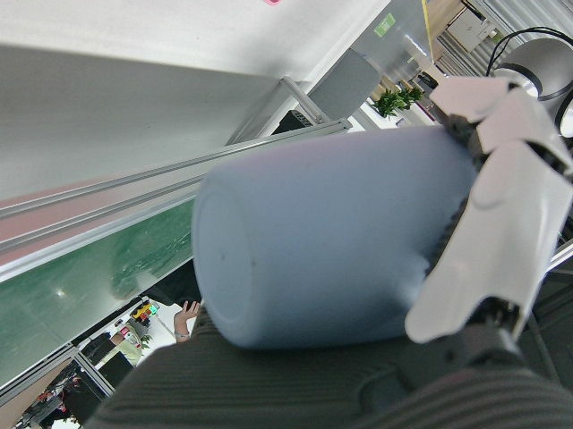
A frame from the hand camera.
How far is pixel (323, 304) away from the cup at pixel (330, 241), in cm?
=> about 1.4cm
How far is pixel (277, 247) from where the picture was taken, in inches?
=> about 3.6in
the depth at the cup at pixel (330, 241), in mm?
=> about 93mm
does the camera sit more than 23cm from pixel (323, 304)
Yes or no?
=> no
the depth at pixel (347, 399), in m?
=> about 0.080m
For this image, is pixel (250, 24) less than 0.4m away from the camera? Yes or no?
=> no
